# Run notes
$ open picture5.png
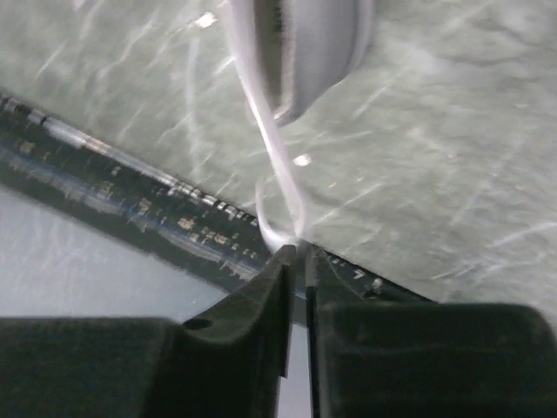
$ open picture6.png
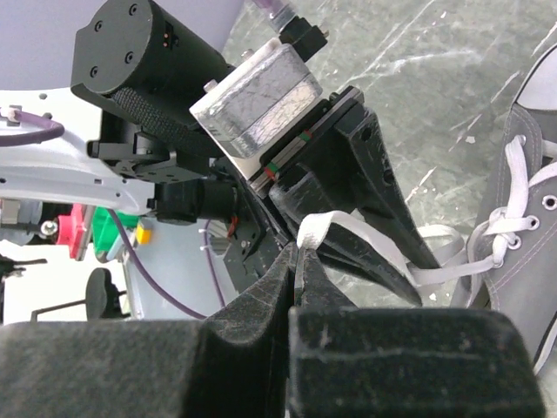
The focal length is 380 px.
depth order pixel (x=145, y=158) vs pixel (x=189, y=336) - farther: Pixel (x=145, y=158)
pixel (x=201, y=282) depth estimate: 68.7cm
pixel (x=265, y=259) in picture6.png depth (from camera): 54.0cm
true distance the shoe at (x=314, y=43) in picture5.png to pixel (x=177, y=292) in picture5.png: 34.5cm
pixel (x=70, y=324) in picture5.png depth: 3.5cm
